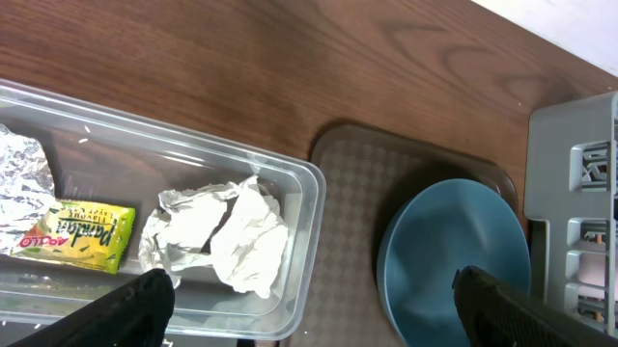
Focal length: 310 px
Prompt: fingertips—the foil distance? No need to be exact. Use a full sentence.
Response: The straight-line distance between the gripper tips and the foil is 0.28 metres.

